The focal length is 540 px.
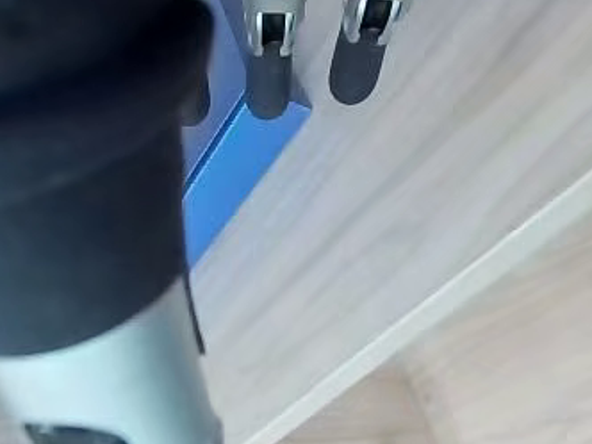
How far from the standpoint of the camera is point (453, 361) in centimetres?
64.9

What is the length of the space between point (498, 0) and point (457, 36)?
1.8 centimetres

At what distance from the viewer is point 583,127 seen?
18.1 centimetres

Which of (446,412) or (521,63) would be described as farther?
(446,412)

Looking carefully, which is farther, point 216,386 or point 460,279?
point 216,386

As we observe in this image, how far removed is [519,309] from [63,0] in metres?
0.624

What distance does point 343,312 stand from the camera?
0.244 meters

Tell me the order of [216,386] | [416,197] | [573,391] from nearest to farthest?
1. [416,197]
2. [216,386]
3. [573,391]

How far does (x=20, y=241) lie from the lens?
50 mm

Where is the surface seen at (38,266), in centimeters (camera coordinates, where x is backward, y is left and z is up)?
(-5.2, 2.6, -0.5)

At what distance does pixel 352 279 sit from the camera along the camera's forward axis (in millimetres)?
242

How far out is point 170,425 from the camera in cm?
6.9

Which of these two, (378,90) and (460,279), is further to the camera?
(378,90)

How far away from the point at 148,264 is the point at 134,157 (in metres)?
0.014

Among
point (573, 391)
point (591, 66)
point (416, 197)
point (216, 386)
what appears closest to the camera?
point (591, 66)

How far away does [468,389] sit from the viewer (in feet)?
2.063

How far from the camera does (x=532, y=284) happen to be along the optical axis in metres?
0.602

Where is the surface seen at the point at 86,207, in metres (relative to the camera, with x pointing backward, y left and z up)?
(-0.051, 0.021, 0.001)

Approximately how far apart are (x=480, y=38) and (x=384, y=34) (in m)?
0.073

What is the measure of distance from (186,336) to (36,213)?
2.8cm

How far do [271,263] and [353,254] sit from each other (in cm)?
6.1

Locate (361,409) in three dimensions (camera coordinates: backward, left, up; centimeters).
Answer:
(-59.1, -6.7, -20.0)

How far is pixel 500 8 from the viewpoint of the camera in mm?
208
